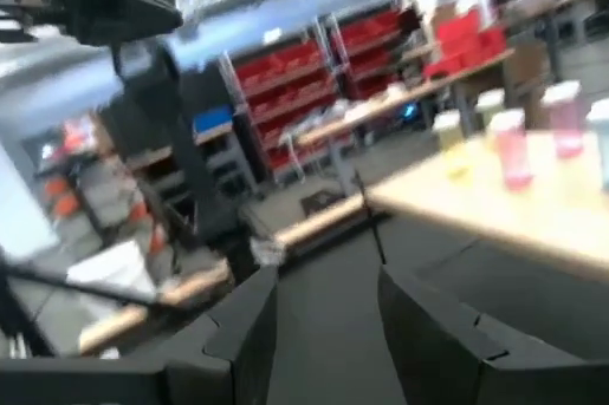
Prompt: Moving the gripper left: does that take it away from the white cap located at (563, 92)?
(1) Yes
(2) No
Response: 1

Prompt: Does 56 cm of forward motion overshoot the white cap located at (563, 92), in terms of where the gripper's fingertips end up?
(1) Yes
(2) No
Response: 1

